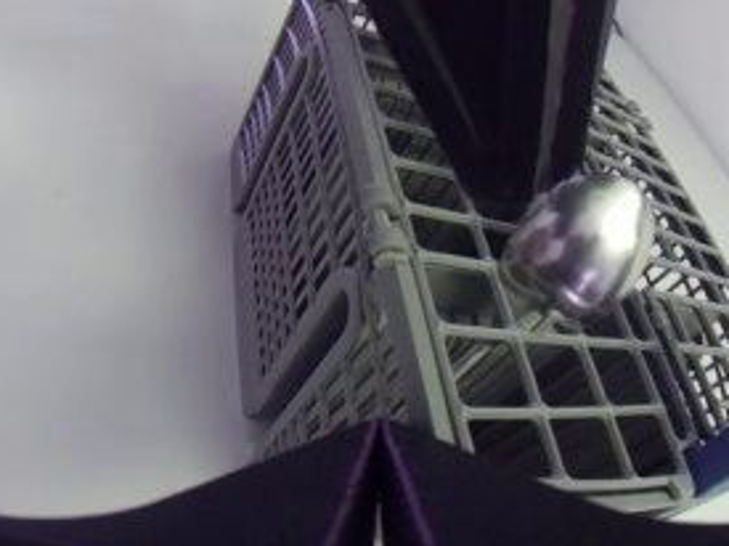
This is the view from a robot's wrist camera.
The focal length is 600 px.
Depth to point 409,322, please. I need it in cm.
12.0 centimeters
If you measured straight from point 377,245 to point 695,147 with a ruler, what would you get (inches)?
28.1 inches
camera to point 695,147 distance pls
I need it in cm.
67.9 centimeters
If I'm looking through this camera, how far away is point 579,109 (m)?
0.091 meters
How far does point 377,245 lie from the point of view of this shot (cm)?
12.5 centimeters
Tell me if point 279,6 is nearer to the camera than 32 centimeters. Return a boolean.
False
